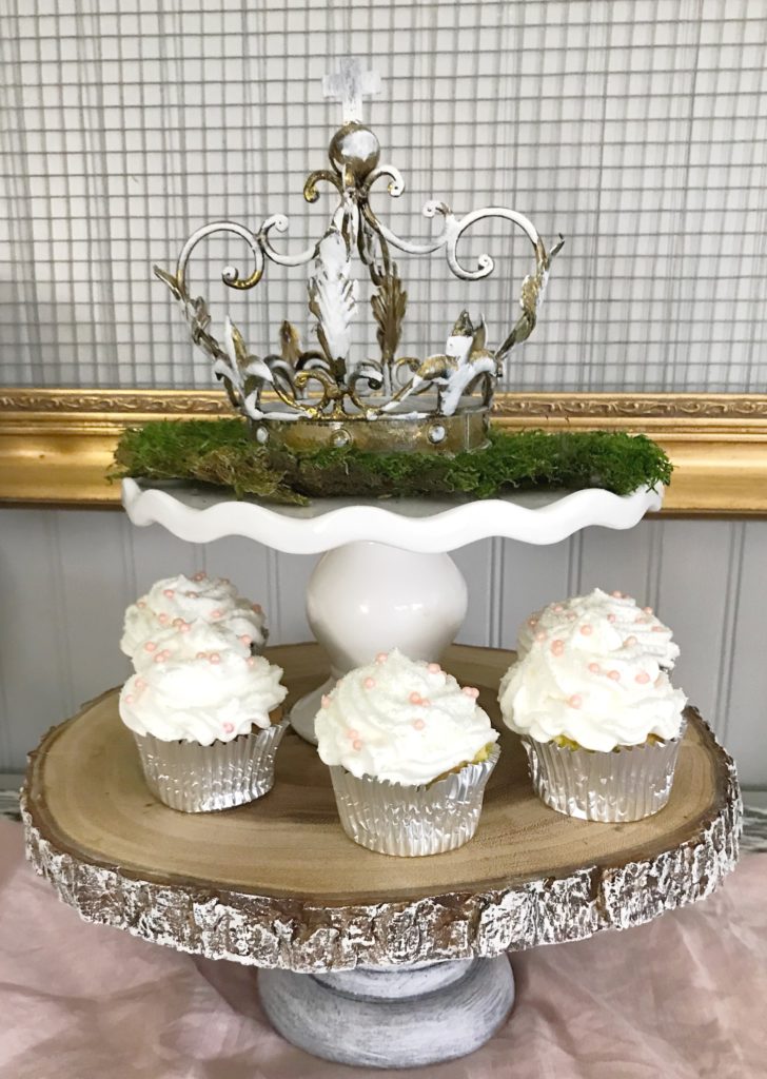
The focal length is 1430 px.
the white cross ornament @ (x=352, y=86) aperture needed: 2.7 cm
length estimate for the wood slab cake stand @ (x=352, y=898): 30.9 cm
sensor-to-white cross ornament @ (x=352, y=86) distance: 66.7 cm
